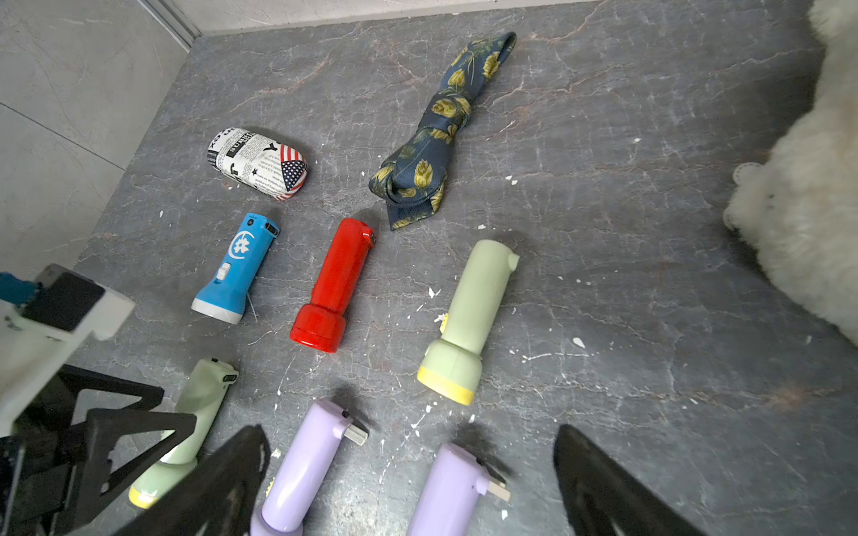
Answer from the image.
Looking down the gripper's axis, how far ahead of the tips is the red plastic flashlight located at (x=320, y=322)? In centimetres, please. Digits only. 15.2
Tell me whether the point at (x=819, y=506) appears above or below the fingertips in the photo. below
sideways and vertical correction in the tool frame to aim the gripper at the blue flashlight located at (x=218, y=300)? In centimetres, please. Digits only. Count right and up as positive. [-20.1, -7.6]
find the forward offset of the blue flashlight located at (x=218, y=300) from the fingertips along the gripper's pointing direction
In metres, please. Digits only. 0.197
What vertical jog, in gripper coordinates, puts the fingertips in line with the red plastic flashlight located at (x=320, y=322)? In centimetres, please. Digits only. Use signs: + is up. -6.9
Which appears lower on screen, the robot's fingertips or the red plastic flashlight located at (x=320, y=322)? the robot's fingertips
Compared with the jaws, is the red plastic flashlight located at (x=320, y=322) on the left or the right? left
